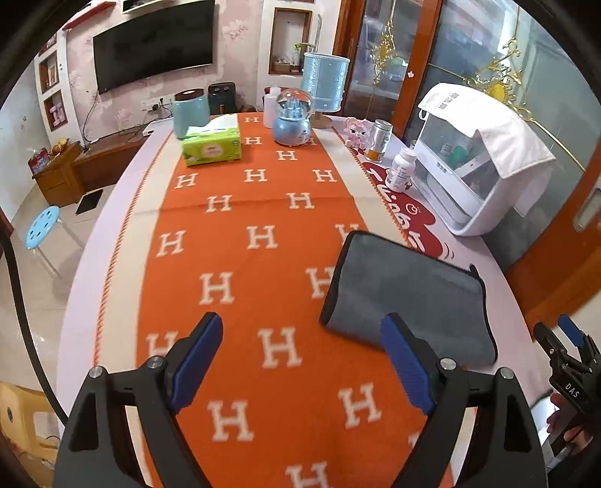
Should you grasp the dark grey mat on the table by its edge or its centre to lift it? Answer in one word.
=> Edge
The spot at (231, 195) and the orange H-patterned runner at (259, 270): distance? Roughly is fine.
=> 18 cm
Which has the lower depth value, the orange H-patterned runner at (259, 270) or the spot at (231, 195)?
=> The orange H-patterned runner at (259, 270)
depth from camera for the spot at (408, 85)
Roughly is fine.
=> 60 cm
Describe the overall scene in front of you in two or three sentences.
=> I'm looking along a long table in a home, covered with a patterned cloth and holding household items such as a kettle, a tissue pack, bottles and a dark grey mat. A white container with a cloth draped over it stands on the right, near wood-framed glass doors. In the background, a black TV hangs on the wall, and a blue stool stands on the floor to the left.
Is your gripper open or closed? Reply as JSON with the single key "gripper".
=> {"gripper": "open"}
Is the spot at (375, 365) nearer to the camera than the spot at (356, 71), or the other way round?
=> The spot at (375, 365)
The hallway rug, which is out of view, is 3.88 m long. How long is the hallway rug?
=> The hallway rug is 3.88 m long.
